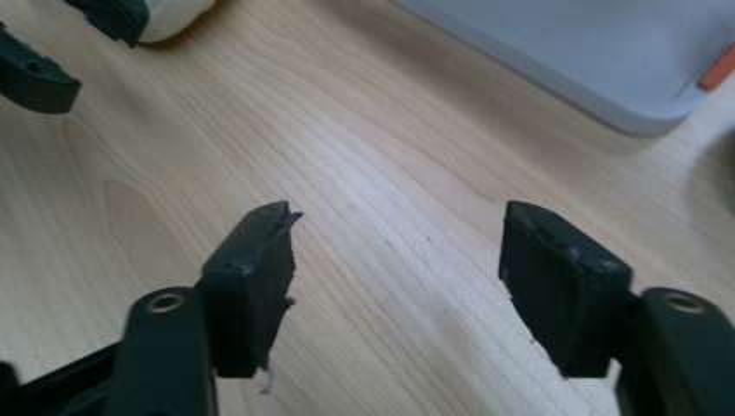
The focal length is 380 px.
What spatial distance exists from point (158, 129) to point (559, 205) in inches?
8.25

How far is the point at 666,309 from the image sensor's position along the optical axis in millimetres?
62

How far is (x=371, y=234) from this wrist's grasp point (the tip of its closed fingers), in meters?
0.06

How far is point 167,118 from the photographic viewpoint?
0.21 m

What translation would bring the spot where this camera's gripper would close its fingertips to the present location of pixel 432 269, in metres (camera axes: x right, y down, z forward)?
(0.019, 0.020, 0.048)

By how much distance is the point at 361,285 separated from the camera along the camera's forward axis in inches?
6.31

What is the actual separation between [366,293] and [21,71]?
0.14 meters

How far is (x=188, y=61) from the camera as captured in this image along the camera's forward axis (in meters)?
0.23

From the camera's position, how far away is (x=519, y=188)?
0.564ft

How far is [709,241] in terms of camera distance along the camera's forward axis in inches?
6.03

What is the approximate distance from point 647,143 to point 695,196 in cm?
3.1

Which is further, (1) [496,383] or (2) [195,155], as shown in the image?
(2) [195,155]

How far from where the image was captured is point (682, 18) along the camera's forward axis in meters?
0.19

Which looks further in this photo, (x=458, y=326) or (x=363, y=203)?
(x=363, y=203)

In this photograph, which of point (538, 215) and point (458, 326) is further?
point (458, 326)

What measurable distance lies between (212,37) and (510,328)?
23.5 centimetres

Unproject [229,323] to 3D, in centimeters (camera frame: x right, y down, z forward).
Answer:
(-2.6, 2.2, 7.0)

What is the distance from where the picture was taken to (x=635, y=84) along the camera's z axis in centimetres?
17.6

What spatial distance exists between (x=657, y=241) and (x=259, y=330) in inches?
6.46

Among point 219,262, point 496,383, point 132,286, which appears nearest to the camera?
point 219,262

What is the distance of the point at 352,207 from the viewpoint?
0.18 metres

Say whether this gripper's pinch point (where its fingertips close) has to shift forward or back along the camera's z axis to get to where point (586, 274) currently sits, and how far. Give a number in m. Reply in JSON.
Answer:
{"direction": "back", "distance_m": 0.045}

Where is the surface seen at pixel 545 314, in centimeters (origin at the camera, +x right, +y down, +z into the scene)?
(3.8, 2.3, 8.1)

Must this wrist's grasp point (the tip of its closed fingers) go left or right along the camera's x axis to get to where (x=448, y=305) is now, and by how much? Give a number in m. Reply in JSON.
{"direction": "right", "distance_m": 0.024}

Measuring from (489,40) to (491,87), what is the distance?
2.5 cm

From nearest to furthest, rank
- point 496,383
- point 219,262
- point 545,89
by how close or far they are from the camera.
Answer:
point 219,262 < point 496,383 < point 545,89

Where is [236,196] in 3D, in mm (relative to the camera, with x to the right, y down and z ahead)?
(-64, -5, 185)
